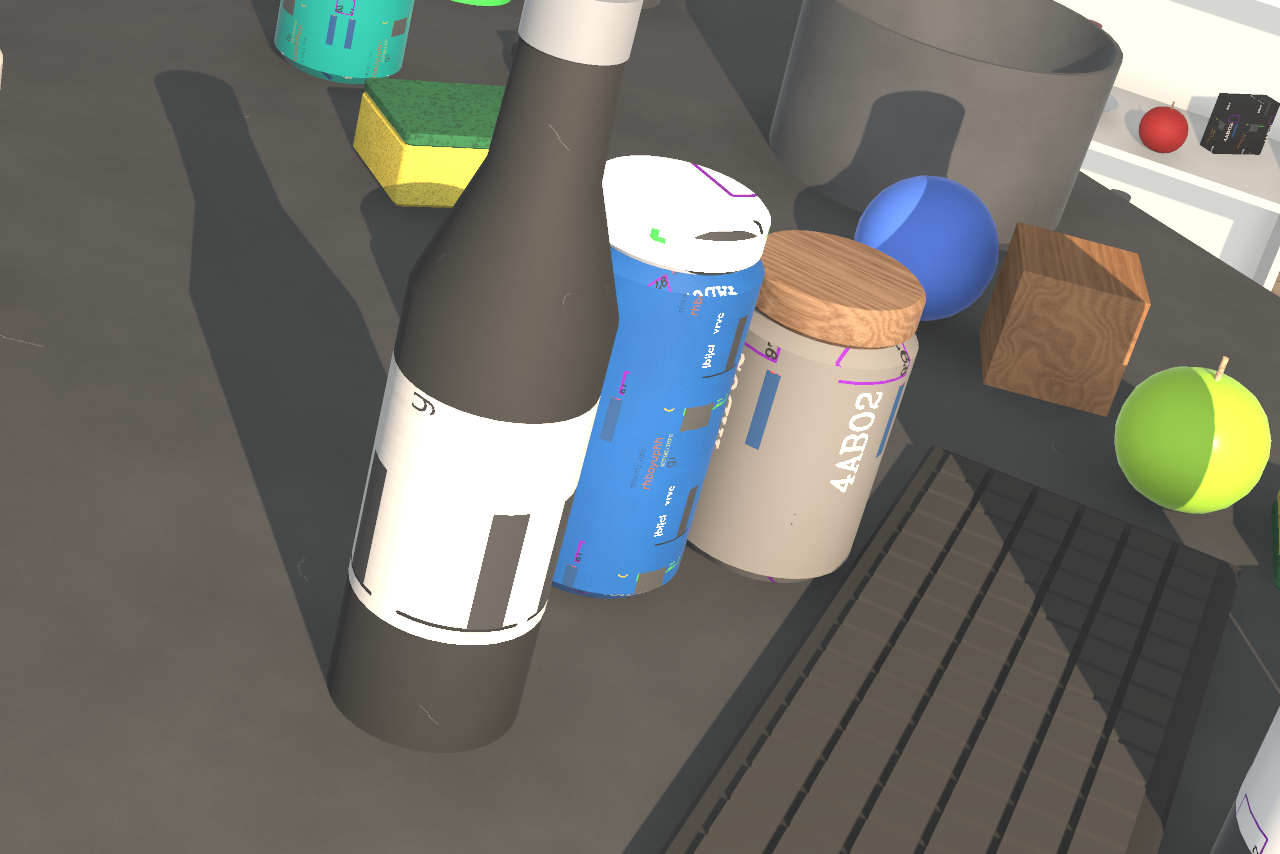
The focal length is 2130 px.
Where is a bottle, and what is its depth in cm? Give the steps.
Location: (489, 405)
Opposite edges: (394, 347), (601, 390)
Span in pixels = √((601 - 394)² + (390 - 347)²) = 211 px
Real span ≈ 5.8 cm
Depth = focal length · real span / span in pixels = 2130 · 5.8 / 211 = 58.5 cm
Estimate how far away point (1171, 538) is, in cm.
86.7
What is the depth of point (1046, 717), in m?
0.704
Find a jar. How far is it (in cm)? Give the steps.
Location: (808, 408)
Opposite edges: (766, 581), (855, 241)
Span in pixels = √((855 - 766)² + (581 - 241)²) = 351 px
Real span ≈ 12.4 cm
Depth = focal length · real span / span in pixels = 2130 · 12.4 / 351 = 75.2 cm
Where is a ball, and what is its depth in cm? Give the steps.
Location: (935, 239)
Opposite edges: (889, 186), (980, 295)
Span in pixels = √((980 - 889)² + (295 - 186)²) = 142 px
Real span ≈ 6.5 cm
Depth = focal length · real span / span in pixels = 2130 · 6.5 / 142 = 97.5 cm
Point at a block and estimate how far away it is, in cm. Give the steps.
Location: (1063, 319)
Opposite edges: (1043, 399), (1085, 240)
Span in pixels = √((1085 - 1043)² + (399 - 240)²) = 164 px
Real span ≈ 7.7 cm
Depth = focal length · real span / span in pixels = 2130 · 7.7 / 164 = 100.0 cm
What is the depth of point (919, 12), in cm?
120.7
